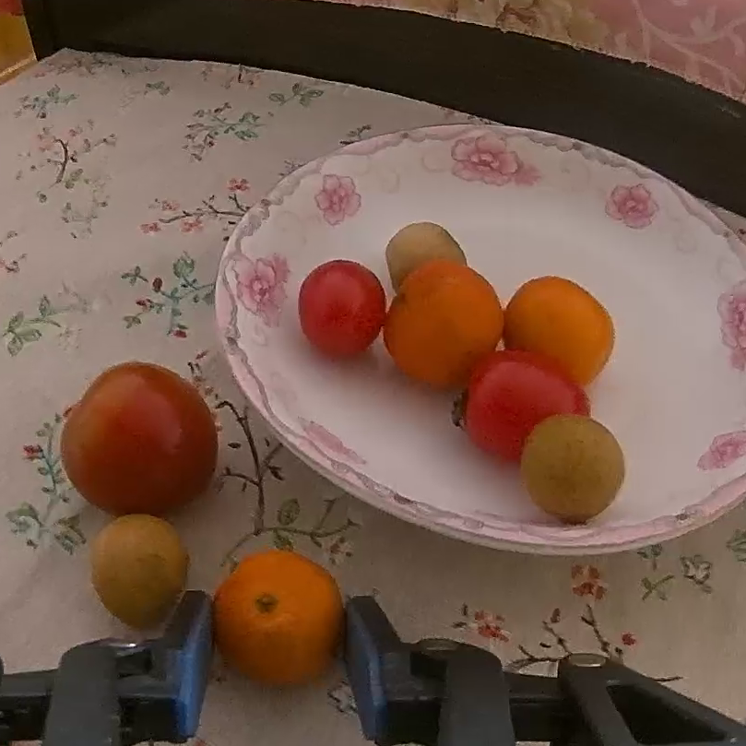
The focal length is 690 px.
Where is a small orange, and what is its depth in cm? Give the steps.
Pixel: (278, 614)
Edges: (278, 549), (278, 686)
Apparent size = 686 - 549 = 137 px
Real size ≈ 2.9 cm
Distance from the camera = focal length · real size / apparent size = 690 · 2.9 / 137 = 14.6 cm
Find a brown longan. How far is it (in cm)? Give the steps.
Pixel: (138, 569)
Edges: (106, 609), (172, 525)
Apparent size = √((172 - 106)² + (609 - 525)²) = 107 px
Real size ≈ 2.8 cm
Distance from the camera = focal length · real size / apparent size = 690 · 2.8 / 107 = 18.1 cm
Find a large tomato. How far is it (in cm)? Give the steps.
Pixel: (138, 438)
Edges: (60, 439), (218, 439)
Apparent size = 218 - 60 = 158 px
Real size ≈ 4.3 cm
Distance from the camera = focal length · real size / apparent size = 690 · 4.3 / 158 = 18.8 cm
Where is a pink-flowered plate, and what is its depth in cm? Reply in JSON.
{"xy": [729, 236], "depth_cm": 19.6}
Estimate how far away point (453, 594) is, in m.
0.173
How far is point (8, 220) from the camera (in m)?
0.296
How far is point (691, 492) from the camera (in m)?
0.152
